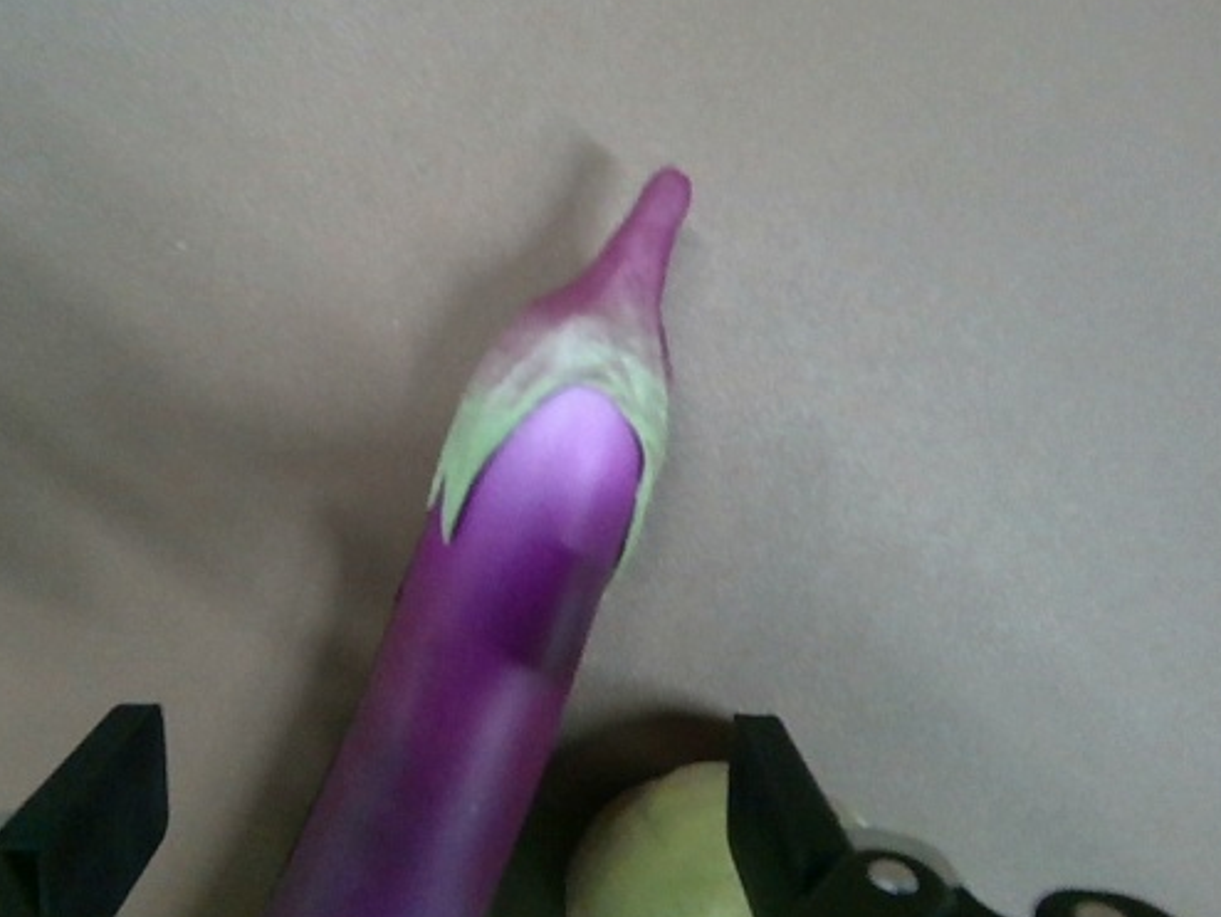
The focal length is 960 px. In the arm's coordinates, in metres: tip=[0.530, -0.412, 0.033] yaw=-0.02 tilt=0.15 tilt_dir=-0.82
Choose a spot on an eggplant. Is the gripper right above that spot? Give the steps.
Eggplant: at (480, 656)
Where the gripper would land: (448, 760)
Offset right in the picture ≈ 0.006 m
Offset up in the picture ≈ 0.019 m
Picture right, in the arm's axes = (cos(yaw), sin(yaw)) = (cos(-0.02), sin(-0.02)) = (1.000, -0.020)
Picture up, in the arm's axes = (-sin(yaw), cos(yaw)) = (0.020, 1.000)
Move = offset right * picture right + offset up * picture up = 0.006 * (1.000, -0.020) + 0.019 * (0.020, 1.000) = (0.006, 0.019) m
New position = tip + move = (0.530, -0.412) + (0.006, 0.019) = (0.536, -0.393) m
Distance to move = sqrt(0.006^2 + 0.019^2) = 0.01992 m
Lined up (within 0.02 m)? 0.01992 < 0.02, so yes
